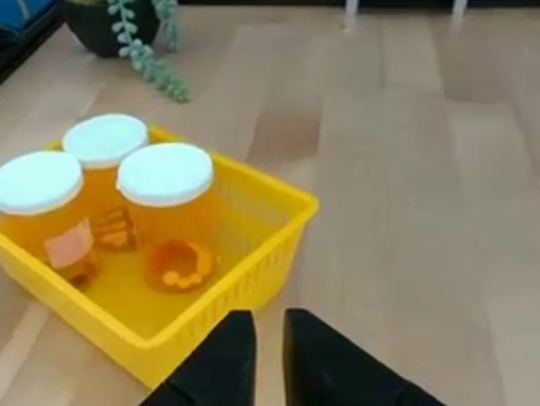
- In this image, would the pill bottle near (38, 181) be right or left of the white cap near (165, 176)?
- left
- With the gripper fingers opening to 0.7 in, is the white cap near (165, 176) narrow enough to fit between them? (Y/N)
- N
